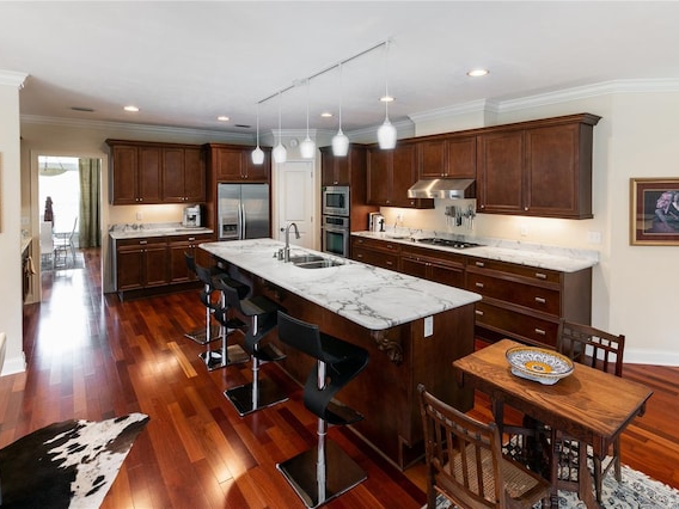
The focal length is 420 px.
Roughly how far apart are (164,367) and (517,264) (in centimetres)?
359

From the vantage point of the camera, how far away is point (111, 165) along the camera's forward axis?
652 centimetres

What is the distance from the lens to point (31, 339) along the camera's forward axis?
477cm

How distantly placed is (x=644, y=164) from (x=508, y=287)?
1.71 metres

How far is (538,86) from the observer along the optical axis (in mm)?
4099

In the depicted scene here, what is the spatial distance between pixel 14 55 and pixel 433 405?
13.0 feet

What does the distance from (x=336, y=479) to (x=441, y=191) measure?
362cm

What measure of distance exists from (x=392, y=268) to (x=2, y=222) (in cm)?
425

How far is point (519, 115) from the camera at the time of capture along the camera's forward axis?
4788 millimetres

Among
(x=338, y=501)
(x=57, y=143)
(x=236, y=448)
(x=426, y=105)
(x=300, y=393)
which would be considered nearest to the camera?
(x=338, y=501)

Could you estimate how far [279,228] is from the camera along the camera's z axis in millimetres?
7480

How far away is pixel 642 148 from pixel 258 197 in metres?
5.47

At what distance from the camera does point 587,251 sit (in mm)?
4234

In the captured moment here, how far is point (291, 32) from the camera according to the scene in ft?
9.27

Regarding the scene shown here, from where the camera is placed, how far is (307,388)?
2.35m

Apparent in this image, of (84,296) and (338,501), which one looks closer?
(338,501)

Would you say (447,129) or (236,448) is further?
(447,129)

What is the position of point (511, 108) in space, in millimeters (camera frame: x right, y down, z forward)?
(2013, -1716, 4852)

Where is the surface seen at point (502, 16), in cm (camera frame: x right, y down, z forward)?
(100, -146, 254)

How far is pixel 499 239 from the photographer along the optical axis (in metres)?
5.05

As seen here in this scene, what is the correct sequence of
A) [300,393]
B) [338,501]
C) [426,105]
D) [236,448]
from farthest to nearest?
[426,105], [300,393], [236,448], [338,501]

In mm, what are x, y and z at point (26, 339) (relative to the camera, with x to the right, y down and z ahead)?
(-3495, 957, 4763)

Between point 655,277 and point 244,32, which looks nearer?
point 244,32
